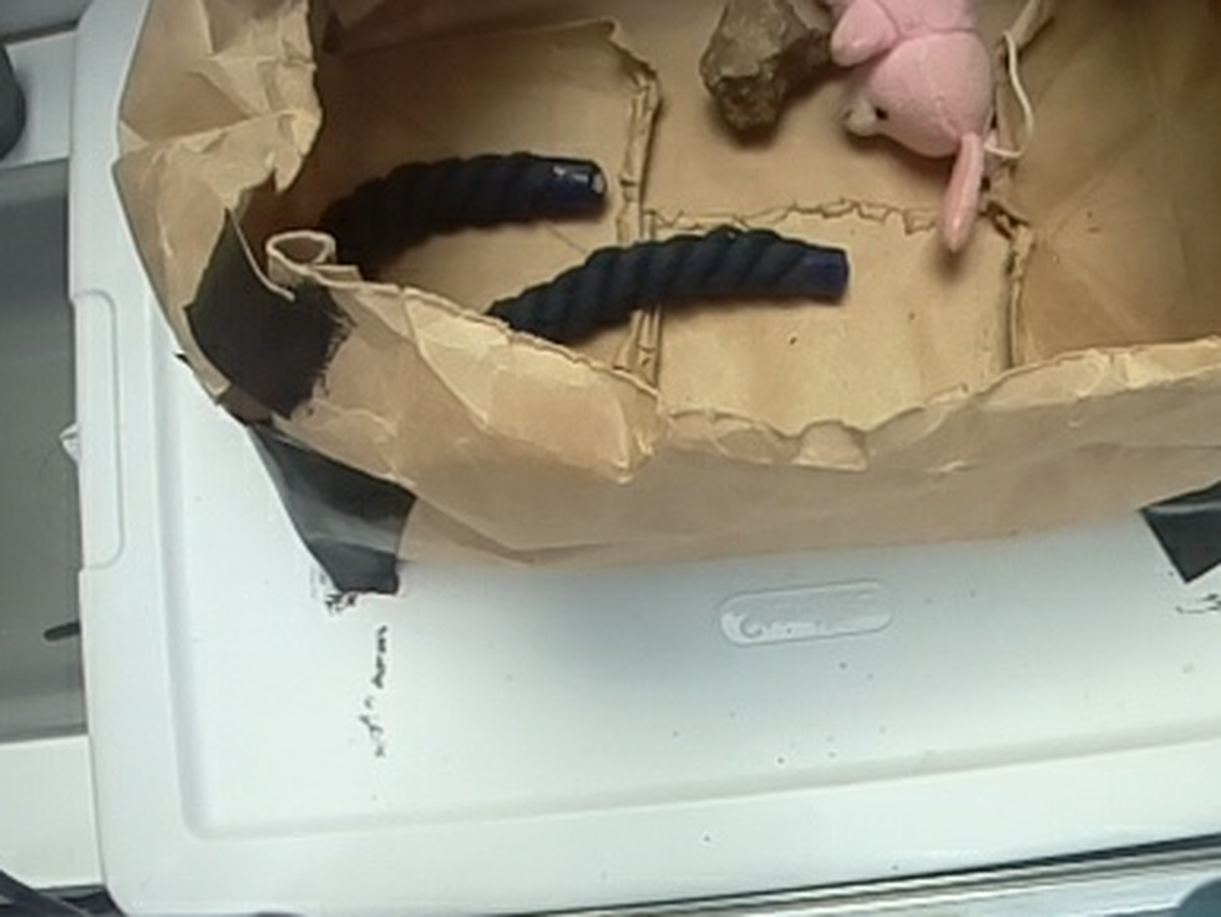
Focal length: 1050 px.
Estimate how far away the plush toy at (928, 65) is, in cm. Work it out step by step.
True span ≈ 3.8 cm
Edges: (851, 86), (985, 50)
Span in the image = √((985 − 851)² + (86 − 50)²) = 139 px
Depth = focal length × true span / span in the image = 1050 × 3.8 / 139 = 28.7 cm
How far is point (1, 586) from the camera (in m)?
0.309
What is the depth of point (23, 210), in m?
0.313
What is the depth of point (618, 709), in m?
0.294
